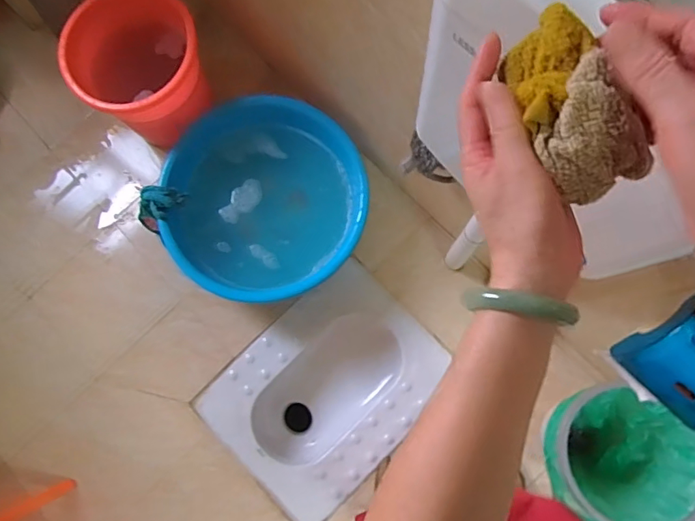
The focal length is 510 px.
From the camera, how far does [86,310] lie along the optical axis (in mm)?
1312

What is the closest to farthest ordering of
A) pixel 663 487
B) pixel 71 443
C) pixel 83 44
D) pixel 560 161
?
pixel 560 161
pixel 663 487
pixel 83 44
pixel 71 443

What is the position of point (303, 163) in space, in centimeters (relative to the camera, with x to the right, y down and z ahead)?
(-11.3, -24.4, 125.2)

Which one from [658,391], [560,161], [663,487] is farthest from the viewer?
[663,487]

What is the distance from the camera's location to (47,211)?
1357 mm

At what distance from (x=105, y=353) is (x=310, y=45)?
0.92 meters

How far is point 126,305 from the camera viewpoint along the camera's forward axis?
131.5 cm

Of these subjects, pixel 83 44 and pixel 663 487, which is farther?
pixel 83 44

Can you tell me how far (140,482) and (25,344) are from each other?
1.515 feet

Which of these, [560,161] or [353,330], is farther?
[353,330]

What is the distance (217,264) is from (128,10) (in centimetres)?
63.0

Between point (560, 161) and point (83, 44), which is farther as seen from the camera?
point (83, 44)

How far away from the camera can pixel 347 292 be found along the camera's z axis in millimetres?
1311

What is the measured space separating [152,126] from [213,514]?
0.97 metres

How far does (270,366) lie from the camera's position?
1268mm

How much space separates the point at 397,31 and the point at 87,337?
3.509 ft

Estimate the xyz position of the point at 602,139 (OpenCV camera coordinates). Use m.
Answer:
(0.140, -0.067, 0.289)

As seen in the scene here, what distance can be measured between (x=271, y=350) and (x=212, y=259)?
0.28 metres

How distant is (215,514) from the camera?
1.22m

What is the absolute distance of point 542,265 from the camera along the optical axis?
0.964ft

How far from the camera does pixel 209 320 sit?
4.245 feet

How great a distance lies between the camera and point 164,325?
131.8 cm

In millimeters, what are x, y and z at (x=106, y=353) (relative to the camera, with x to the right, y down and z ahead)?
(-635, 243, 1286)
